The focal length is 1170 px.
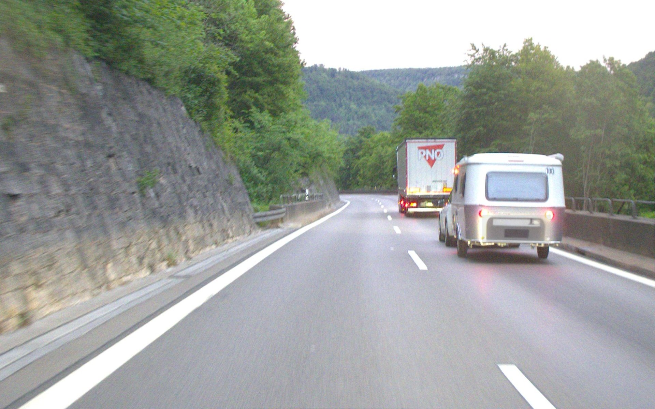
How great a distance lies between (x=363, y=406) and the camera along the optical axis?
26.7 feet

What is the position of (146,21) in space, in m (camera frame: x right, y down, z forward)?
(-3.57, -3.55, 23.33)

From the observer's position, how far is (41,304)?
12793mm

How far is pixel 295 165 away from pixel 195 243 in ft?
183

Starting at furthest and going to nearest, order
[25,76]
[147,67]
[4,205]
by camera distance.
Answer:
[147,67] > [25,76] > [4,205]

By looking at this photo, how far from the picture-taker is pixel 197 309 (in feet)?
46.4

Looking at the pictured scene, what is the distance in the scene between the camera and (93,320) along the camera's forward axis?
13.0m

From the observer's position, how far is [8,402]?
808 centimetres

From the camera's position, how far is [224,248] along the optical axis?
27.5m

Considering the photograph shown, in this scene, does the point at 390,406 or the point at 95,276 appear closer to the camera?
the point at 390,406

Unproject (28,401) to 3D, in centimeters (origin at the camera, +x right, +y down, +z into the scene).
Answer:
(-208, 140, 819)

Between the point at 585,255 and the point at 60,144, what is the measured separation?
14.3m

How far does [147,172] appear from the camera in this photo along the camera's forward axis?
71.6 ft

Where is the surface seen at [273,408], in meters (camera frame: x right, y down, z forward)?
(-0.36, 1.42, 8.03)

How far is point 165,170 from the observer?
23933 millimetres

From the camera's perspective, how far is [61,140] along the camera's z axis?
53.2 ft

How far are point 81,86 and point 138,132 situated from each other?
11.8ft

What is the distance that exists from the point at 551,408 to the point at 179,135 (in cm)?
2015

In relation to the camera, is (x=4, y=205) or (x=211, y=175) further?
(x=211, y=175)

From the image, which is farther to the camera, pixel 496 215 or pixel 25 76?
pixel 496 215

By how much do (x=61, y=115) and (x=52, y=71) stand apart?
971 mm

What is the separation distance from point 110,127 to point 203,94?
1325cm

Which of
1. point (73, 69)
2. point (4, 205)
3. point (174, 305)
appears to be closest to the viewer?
point (4, 205)
